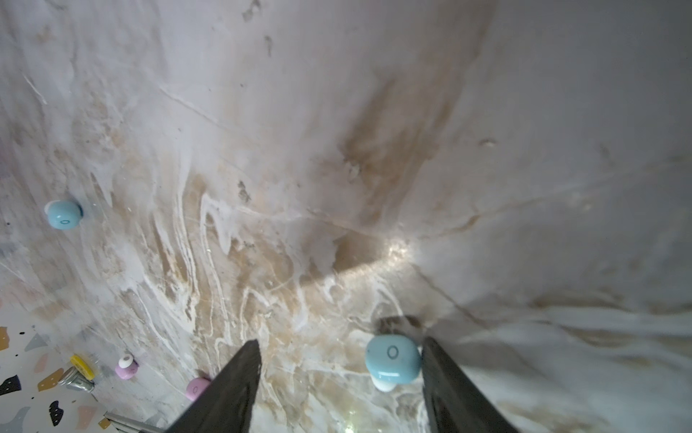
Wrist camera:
**What advance is still needed to bring the fingertips level with the light blue earbud at pixel <63, 212>? [inches] Digits only.**
3.2

**What lateral offset do the fingertips have to make up to be aligned with the light blue earbud at pixel <63, 212>? [inches] Digits only. Count right as positive.**
-7.4

**To aim at the light blue earbud at pixel <63, 212>, must I shift up or down in what my camera sees?**
up

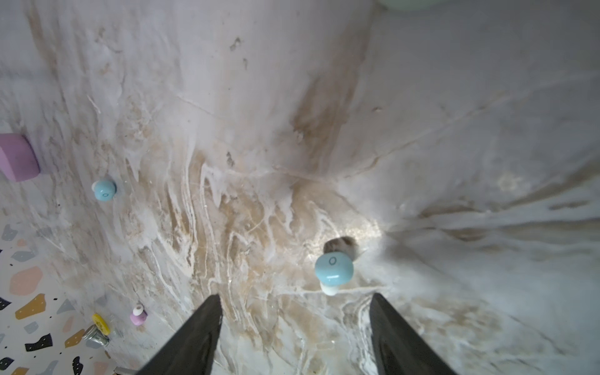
**What advance is still needed to bring the fingertips level with the light blue earbud at pixel <334, 267>? [inches] Digits only.**
0.7

**What lateral offset do the fingertips have to make up to be aligned with the light blue earbud at pixel <334, 267>? [inches] Digits only. Positive means right.**
0.8

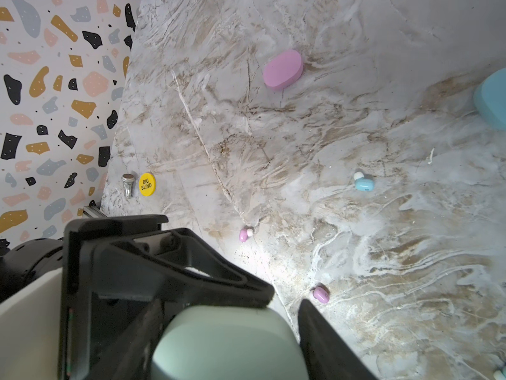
**What advance is still needed to bring the fingertips level with the pink case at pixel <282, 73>? [inches] Digits only.**
11.7

**What lateral offset do the fingertips have to make up to be aligned with the pink case? [inches] Digits only. Positive means right.**
3.0

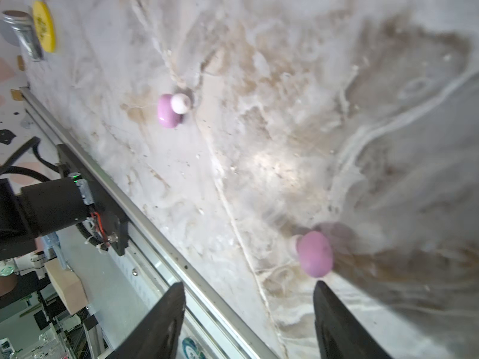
**What advance is still needed to bring the fingertips level with the yellow chip? [inches] Digits only.**
9.0

**What lateral offset do the fingertips have to make up to be aligned with the yellow chip? [inches] Digits only. Positive means right.**
-9.8

